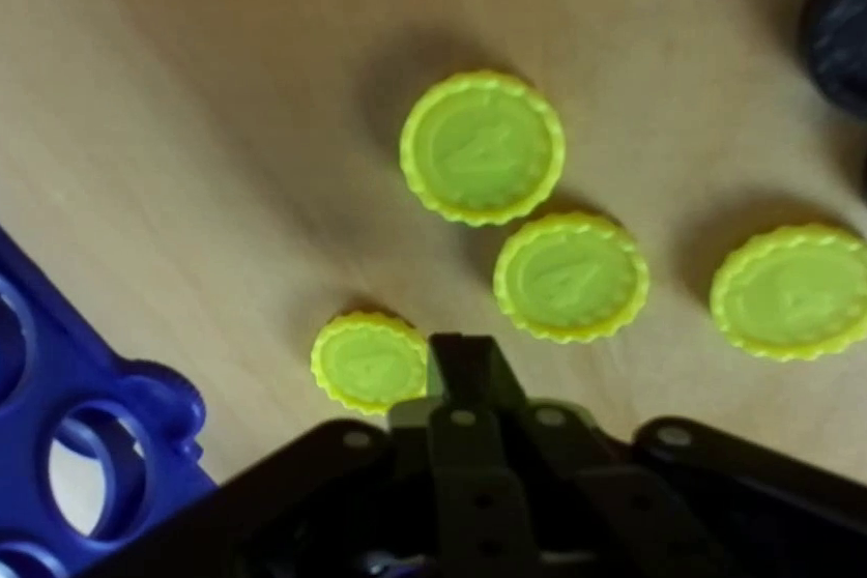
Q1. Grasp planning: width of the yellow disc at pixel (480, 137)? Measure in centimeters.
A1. 3.1

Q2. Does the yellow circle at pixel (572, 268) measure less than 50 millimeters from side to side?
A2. yes

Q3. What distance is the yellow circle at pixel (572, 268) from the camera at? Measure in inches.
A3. 6.3

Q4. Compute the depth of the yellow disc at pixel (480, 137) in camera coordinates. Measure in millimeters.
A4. 147

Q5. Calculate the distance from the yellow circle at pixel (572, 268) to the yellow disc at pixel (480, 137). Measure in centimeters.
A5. 3.5

